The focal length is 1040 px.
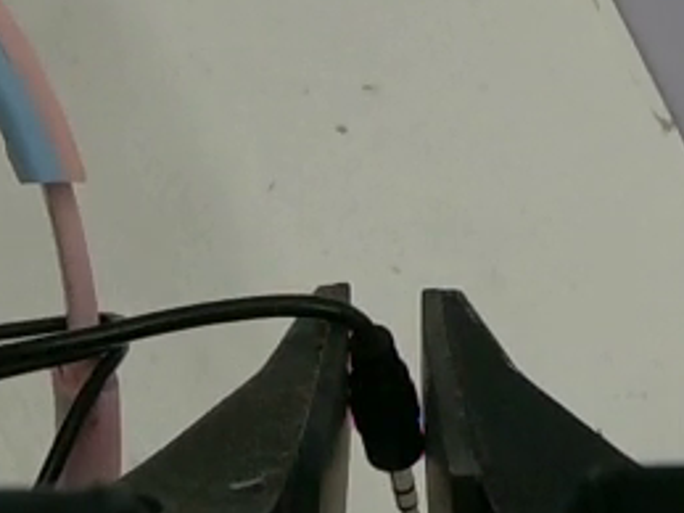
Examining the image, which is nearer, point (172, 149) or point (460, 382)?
point (460, 382)

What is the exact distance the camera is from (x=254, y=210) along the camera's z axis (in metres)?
0.457

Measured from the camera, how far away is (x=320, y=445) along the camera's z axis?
0.307ft

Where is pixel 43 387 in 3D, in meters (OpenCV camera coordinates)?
(-0.113, 0.048, 0.406)

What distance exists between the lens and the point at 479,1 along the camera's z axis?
53.2 cm

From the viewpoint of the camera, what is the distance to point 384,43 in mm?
501

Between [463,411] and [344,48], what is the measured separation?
0.408 metres

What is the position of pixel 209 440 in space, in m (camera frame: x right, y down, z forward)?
(-0.011, 0.016, 0.092)

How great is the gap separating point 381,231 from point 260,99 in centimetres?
8.4

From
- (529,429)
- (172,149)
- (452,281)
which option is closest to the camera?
(529,429)

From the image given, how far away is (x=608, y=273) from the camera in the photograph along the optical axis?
1.809ft

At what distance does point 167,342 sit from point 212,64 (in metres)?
0.121

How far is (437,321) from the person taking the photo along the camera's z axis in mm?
130

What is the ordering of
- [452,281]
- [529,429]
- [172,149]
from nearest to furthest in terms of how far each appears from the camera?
1. [529,429]
2. [172,149]
3. [452,281]

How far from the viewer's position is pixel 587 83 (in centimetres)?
56.2

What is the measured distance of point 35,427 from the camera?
0.403 metres

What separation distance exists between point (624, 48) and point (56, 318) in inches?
13.82

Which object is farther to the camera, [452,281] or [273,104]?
[452,281]

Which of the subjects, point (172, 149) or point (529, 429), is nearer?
point (529, 429)

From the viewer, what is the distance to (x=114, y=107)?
432mm

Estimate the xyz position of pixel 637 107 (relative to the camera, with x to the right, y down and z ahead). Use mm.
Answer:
(169, -85, 579)

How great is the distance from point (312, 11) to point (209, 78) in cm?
6.5
